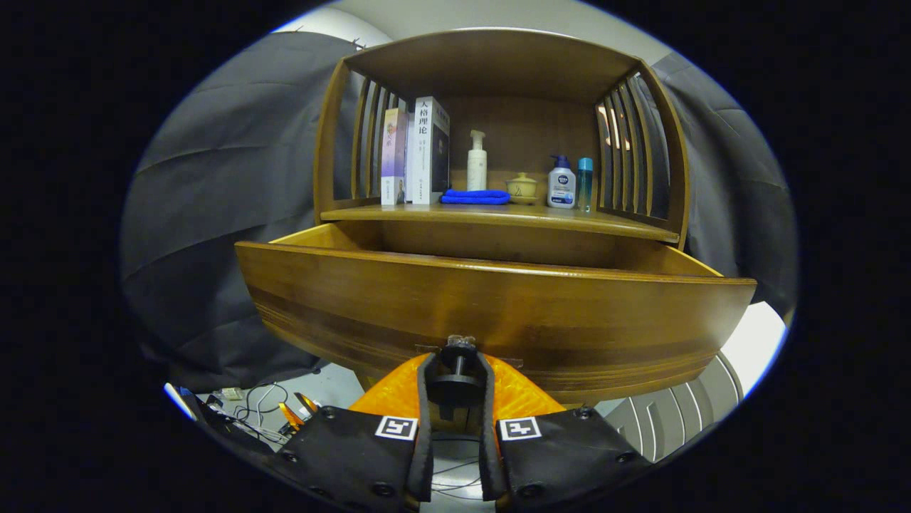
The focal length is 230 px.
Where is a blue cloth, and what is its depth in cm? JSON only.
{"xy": [457, 197], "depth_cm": 44.0}
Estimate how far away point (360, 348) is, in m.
0.171
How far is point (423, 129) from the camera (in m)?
0.373
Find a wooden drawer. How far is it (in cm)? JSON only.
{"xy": [596, 305], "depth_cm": 11.7}
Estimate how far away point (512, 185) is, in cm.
47.6
